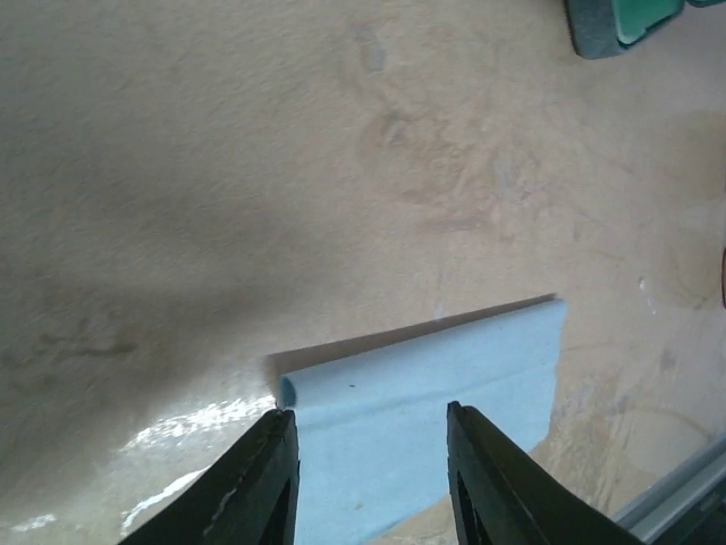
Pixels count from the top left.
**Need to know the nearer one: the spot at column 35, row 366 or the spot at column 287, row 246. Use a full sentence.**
Between the spot at column 287, row 246 and the spot at column 35, row 366, the nearer to the camera turns out to be the spot at column 35, row 366.

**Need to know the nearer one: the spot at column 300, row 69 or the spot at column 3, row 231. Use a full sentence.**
Between the spot at column 3, row 231 and the spot at column 300, row 69, the nearer to the camera turns out to be the spot at column 3, row 231.

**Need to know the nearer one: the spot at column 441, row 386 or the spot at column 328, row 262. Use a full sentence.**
Between the spot at column 328, row 262 and the spot at column 441, row 386, the nearer to the camera turns out to be the spot at column 328, row 262.

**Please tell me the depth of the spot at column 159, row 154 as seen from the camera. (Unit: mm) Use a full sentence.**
The camera depth at the spot at column 159, row 154 is 101 mm.

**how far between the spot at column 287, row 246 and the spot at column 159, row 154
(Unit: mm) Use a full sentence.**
distance from the spot at column 287, row 246 to the spot at column 159, row 154 is roughly 39 mm

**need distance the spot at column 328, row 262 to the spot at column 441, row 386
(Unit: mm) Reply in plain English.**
Straight-line distance, the spot at column 328, row 262 to the spot at column 441, row 386: 66 mm.

